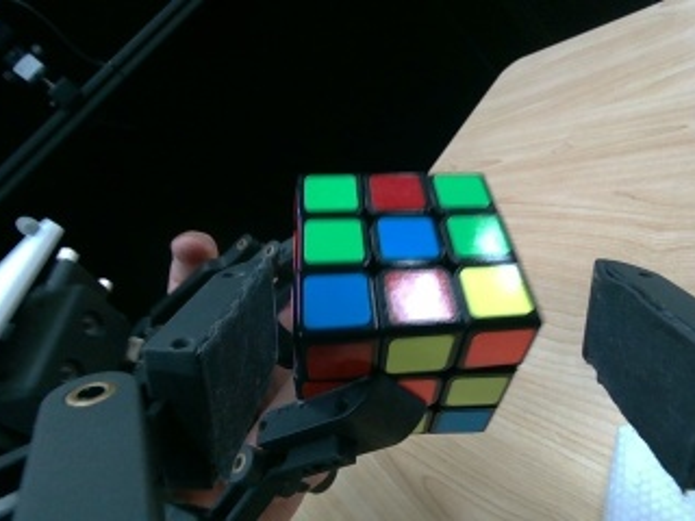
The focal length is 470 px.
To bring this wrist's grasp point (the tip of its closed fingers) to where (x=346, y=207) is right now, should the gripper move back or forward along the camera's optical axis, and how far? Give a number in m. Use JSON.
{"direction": "forward", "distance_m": 0.020}

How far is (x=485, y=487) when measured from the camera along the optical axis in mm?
242

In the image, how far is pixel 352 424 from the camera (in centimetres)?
11.3

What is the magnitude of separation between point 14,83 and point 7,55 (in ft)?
0.159

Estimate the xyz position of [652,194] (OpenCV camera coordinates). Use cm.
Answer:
(19.3, -4.2, 28.0)

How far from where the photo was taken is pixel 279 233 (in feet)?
3.764

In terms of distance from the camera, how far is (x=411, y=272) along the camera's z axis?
114mm

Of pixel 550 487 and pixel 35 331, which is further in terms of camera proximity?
pixel 550 487

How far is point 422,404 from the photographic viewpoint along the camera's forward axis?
12.0cm

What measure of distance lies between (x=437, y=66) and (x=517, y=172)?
981 millimetres

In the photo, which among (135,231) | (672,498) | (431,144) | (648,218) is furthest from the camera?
(431,144)

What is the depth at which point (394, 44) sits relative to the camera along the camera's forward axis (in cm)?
122.8

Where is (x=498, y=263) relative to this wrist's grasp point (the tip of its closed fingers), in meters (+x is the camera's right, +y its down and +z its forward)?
(0.019, -0.006, 0.005)

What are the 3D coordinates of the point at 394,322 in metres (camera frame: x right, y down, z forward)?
(0.011, 0.014, 0.105)

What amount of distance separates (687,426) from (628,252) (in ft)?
0.773

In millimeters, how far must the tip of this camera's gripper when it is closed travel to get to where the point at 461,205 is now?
31

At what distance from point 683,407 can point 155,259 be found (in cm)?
111.1

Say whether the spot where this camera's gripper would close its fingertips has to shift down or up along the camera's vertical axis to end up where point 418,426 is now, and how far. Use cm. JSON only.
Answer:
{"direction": "down", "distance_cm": 4.0}

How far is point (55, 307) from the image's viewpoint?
0.156 meters

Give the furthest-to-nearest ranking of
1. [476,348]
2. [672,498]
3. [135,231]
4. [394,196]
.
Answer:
[135,231]
[672,498]
[394,196]
[476,348]

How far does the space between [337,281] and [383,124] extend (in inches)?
46.61

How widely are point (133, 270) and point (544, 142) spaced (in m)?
0.916

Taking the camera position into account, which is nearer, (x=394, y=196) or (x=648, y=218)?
(x=394, y=196)

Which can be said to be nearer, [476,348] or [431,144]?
[476,348]

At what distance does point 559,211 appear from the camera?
338 mm

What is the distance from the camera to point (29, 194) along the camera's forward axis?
3.161 ft

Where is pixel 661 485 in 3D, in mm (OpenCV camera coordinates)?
(128, 92, 180)
